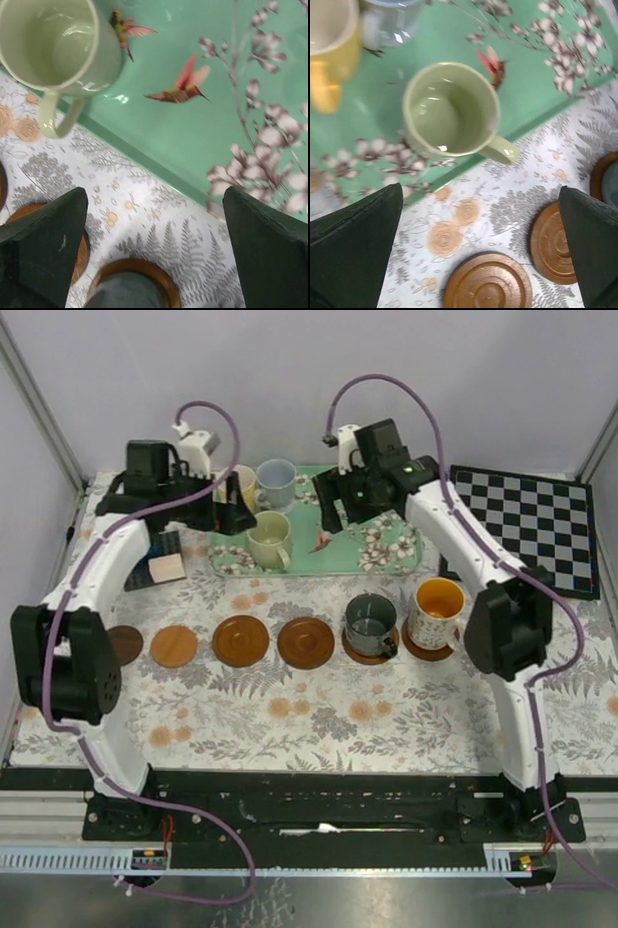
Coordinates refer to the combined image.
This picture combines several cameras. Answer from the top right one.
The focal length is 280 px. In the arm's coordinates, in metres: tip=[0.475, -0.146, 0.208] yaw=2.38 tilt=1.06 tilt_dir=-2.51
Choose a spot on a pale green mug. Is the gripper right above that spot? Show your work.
Pale green mug: at (452, 111)
Going straight down, the gripper lands at: (432, 200)
Error right in the image ~ 0.019 m
Error up in the image ~ 0.106 m
Image right, in the arm's axes = (cos(yaw), sin(yaw)) = (cos(2.38), sin(2.38)) = (-0.724, 0.690)
Image up, in the arm's axes = (-sin(yaw), cos(yaw)) = (-0.690, -0.724)
Move = error right * image right + error up * image up = 0.019 * (-0.724, 0.690) + 0.106 * (-0.690, -0.724) = (-0.087, -0.064) m
Target = tip + move = (0.475, -0.146) + (-0.087, -0.064) = (0.388, -0.210) m
Length of the move = sqrt((-0.087)**2 + (-0.064)**2) = 0.108 m
Lined up (within 0.02 m)? 0.108 >= 0.02, so no
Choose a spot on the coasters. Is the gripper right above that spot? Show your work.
Coasters: at (488, 286)
Going straight down, the gripper lands at: (432, 200)
Error right in the image ~ 0.069 m
Error up in the image ~ -0.101 m
Image right, in the arm's axes = (cos(yaw), sin(yaw)) = (cos(2.38), sin(2.38)) = (-0.724, 0.690)
Image up, in the arm's axes = (-sin(yaw), cos(yaw)) = (-0.690, -0.724)
Move = error right * image right + error up * image up = 0.069 * (-0.724, 0.690) + (-0.101) * (-0.690, -0.724) = (0.020, 0.121) m
Target = tip + move = (0.475, -0.146) + (0.020, 0.121) = (0.495, -0.025) m
Length of the move = sqrt(0.020**2 + 0.121**2) = 0.123 m
Lined up (within 0.02 m)? 0.123 >= 0.02, so no
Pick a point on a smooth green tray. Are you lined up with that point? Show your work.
Smooth green tray: at (378, 84)
Going straight down, the gripper lands at: (432, 200)
Error right in the image ~ -0.067 m
Error up in the image ~ 0.131 m
Image right, in the arm's axes = (cos(yaw), sin(yaw)) = (cos(2.38), sin(2.38)) = (-0.724, 0.690)
Image up, in the arm's axes = (-sin(yaw), cos(yaw)) = (-0.690, -0.724)
Move = error right * image right + error up * image up = -0.067 * (-0.724, 0.690) + 0.131 * (-0.690, -0.724) = (-0.042, -0.141) m
Target = tip + move = (0.475, -0.146) + (-0.042, -0.141) = (0.433, -0.287) m
Length of the move = sqrt((-0.042)**2 + (-0.141)**2) = 0.147 m
Lined up (within 0.02 m)? 0.147 >= 0.02, so no
